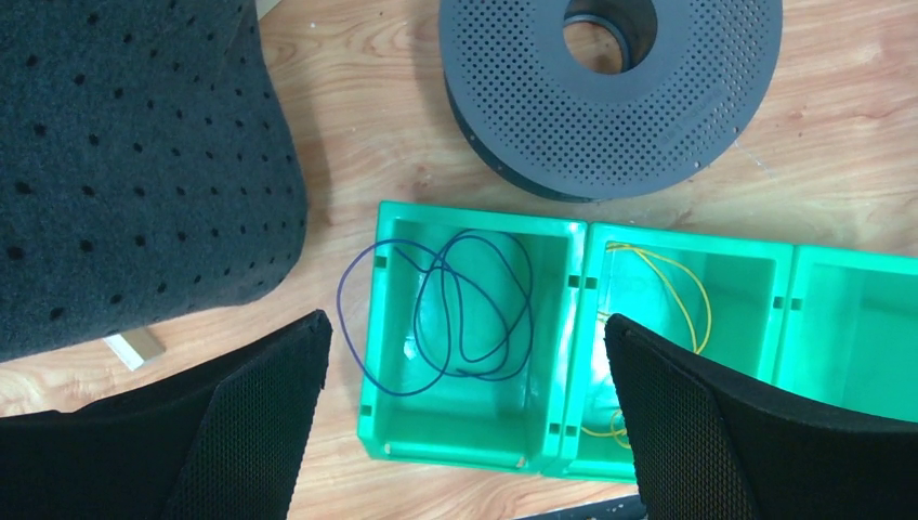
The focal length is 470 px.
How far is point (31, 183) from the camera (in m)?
0.134
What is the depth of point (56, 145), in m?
0.142
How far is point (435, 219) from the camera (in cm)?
26.4
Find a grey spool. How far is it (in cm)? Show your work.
Pixel: (591, 135)
Edges: (450, 100), (761, 100)
Size in the image = 761 - 450 = 311 px
True size ≈ 18.2 cm
Depth = focal length × true size / size in the image = 470 × 18.2 / 311 = 27.5 cm
